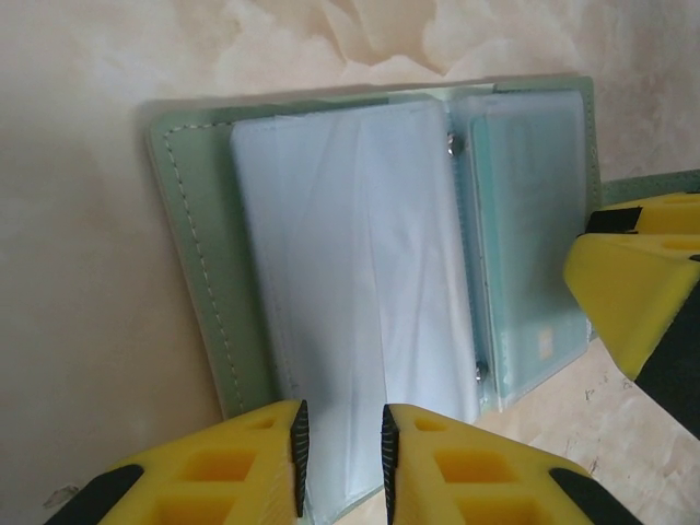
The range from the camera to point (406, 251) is 0.107 metres.
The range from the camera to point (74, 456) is 0.079 metres.
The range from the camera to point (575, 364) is 0.181 metres.
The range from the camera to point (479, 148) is 0.119 metres.
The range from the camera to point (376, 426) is 0.108 metres.
